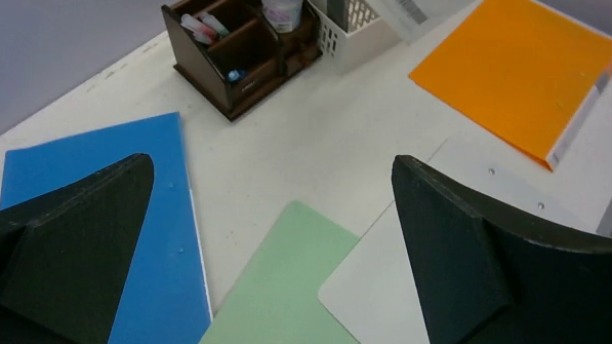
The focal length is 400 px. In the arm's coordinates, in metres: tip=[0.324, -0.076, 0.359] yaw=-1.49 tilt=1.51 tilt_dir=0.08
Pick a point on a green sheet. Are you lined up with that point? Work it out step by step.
Green sheet: at (271, 317)
Spot straight below the gripper: (277, 324)
Offset right in the picture ≈ -0.006 m
Offset up in the picture ≈ 0.007 m
Picture right, in the arm's axes = (cos(yaw), sin(yaw)) = (cos(-1.49), sin(-1.49)) = (0.081, -0.997)
Picture up, in the arm's axes = (-sin(yaw), cos(yaw)) = (0.997, 0.081)
Move = offset right × picture right + offset up × picture up = -0.006 × (0.081, -0.997) + 0.007 × (0.997, 0.081) = (0.006, 0.007) m
New position = tip + move = (0.324, -0.076) + (0.006, 0.007) = (0.330, -0.069) m
Length of the move = √(0.006² + 0.007²) = 0.009 m
Lined up (within 0.02 m)? 0.009 < 0.02, so yes
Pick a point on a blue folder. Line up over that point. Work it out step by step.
Blue folder: at (164, 310)
Spot straight below the gripper: (277, 324)
Offset right in the picture ≈ -0.125 m
Offset up in the picture ≈ 0.012 m
Picture right, in the arm's axes = (cos(yaw), sin(yaw)) = (cos(-1.49), sin(-1.49)) = (0.081, -0.997)
Picture up, in the arm's axes = (-sin(yaw), cos(yaw)) = (0.997, 0.081)
Move = offset right × picture right + offset up × picture up = -0.125 × (0.081, -0.997) + 0.012 × (0.997, 0.081) = (0.002, 0.126) m
New position = tip + move = (0.324, -0.076) + (0.002, 0.126) = (0.326, 0.050) m
Length of the move = √(0.002² + 0.126²) = 0.126 m
Lined up already (within 0.02 m)? 0.126 ≥ 0.02, so no
